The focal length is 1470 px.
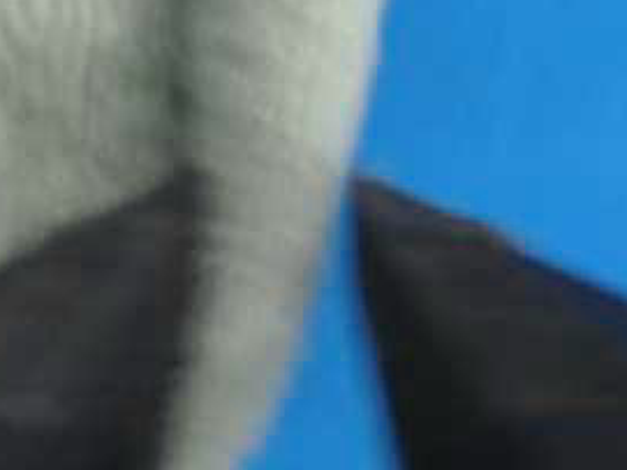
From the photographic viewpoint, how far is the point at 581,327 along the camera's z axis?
0.113m

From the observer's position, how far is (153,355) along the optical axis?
0.428 ft

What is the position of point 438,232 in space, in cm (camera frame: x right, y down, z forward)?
(1.2, 0.0, 14.0)

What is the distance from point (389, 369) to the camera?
145mm

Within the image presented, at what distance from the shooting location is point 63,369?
10.0 centimetres

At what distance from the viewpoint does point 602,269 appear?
17.7 cm

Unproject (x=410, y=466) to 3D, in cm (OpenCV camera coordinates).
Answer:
(0.9, 2.1, 13.9)

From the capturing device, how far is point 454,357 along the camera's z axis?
0.116m

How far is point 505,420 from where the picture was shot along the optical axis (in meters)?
0.101

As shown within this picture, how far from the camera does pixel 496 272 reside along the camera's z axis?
0.127 m

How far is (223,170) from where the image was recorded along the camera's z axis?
150 millimetres

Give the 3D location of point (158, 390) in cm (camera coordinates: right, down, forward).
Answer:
(-1.4, 1.4, 13.8)
